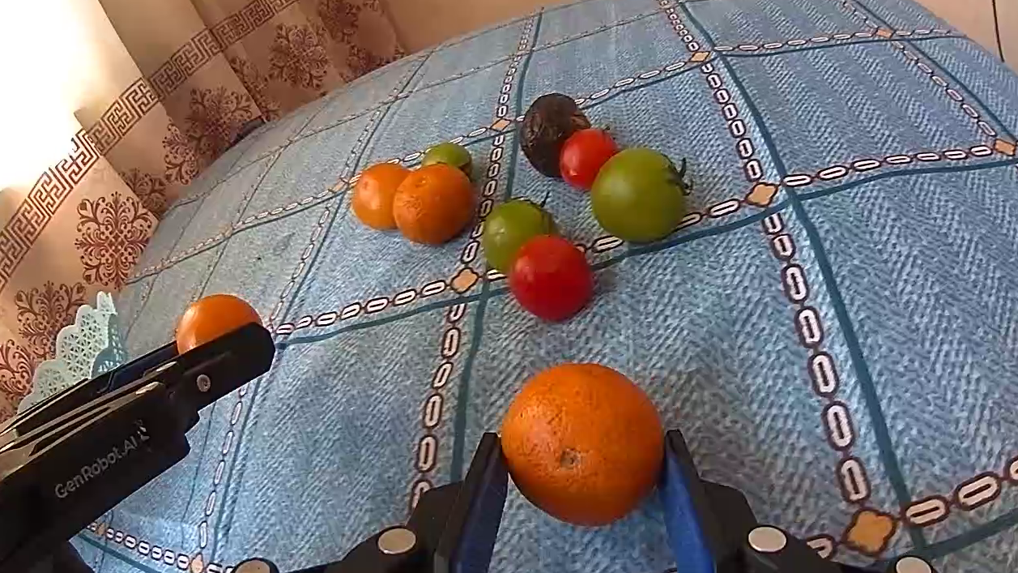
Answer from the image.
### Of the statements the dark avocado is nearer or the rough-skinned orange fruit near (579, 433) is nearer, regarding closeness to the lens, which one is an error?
the dark avocado is nearer

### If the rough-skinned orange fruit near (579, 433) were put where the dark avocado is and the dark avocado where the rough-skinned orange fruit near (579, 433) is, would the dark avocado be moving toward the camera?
yes

